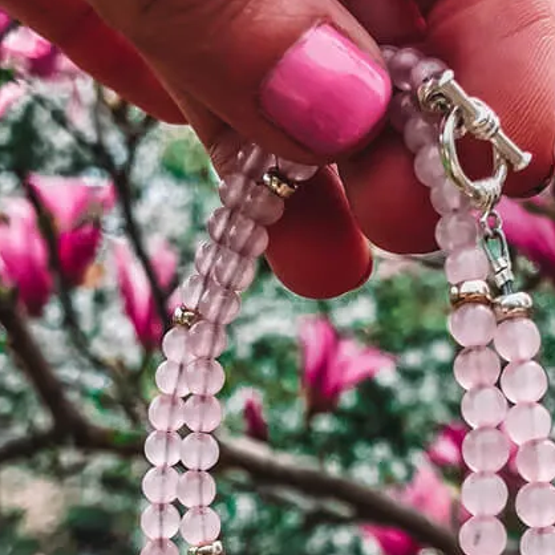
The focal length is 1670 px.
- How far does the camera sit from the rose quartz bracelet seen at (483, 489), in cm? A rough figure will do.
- ~17 cm
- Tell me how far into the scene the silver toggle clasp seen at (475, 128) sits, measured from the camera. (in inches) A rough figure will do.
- ~7 in
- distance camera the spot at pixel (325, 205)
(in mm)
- ~209 mm
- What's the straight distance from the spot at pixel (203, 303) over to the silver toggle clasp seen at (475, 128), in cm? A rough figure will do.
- ~4 cm
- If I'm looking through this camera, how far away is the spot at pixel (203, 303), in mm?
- ~192 mm
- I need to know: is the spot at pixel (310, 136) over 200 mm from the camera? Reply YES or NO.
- NO
